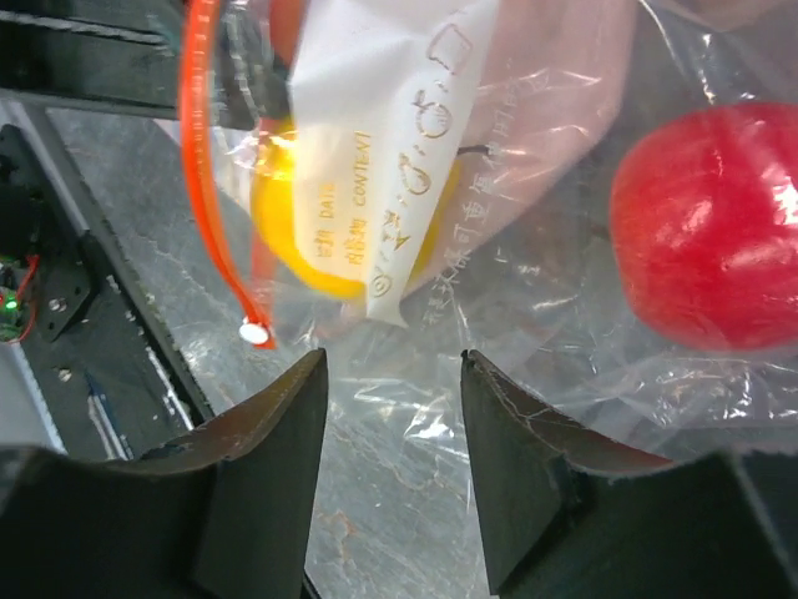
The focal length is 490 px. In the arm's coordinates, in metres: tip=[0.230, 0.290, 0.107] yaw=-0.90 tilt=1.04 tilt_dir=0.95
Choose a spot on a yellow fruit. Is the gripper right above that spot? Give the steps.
Yellow fruit: pixel (272, 196)
Going straight down, the gripper lands at: (477, 353)
Offset right in the image ≈ -0.037 m
Offset up in the image ≈ 0.051 m
Image right, in the arm's axes = (cos(yaw), sin(yaw)) = (cos(-0.90), sin(-0.90)) = (0.622, -0.783)
Image up, in the arm's axes = (-sin(yaw), cos(yaw)) = (0.783, 0.622)
Move = offset right · image right + offset up · image up = -0.037 · (0.622, -0.783) + 0.051 · (0.783, 0.622) = (0.017, 0.061) m
New position = tip + move = (0.230, 0.290) + (0.017, 0.061) = (0.247, 0.351) m
Distance to move = √(0.017² + 0.061²) = 0.063 m
Lined up (within 0.02 m)? 0.063 ≥ 0.02, so no
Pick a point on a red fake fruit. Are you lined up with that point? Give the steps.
Red fake fruit: pixel (705, 194)
Going straight down, the gripper lands at: (477, 353)
Offset right in the image ≈ 0.088 m
Offset up in the image ≈ 0.046 m
Image right, in the arm's axes = (cos(yaw), sin(yaw)) = (cos(-0.90), sin(-0.90)) = (0.622, -0.783)
Image up, in the arm's axes = (-sin(yaw), cos(yaw)) = (0.783, 0.622)
Move = offset right · image right + offset up · image up = 0.088 · (0.622, -0.783) + 0.046 · (0.783, 0.622) = (0.091, -0.040) m
New position = tip + move = (0.230, 0.290) + (0.091, -0.040) = (0.321, 0.250) m
Distance to move = √(0.091² + (-0.040)²) = 0.099 m
Lined up (within 0.02 m)? 0.099 ≥ 0.02, so no
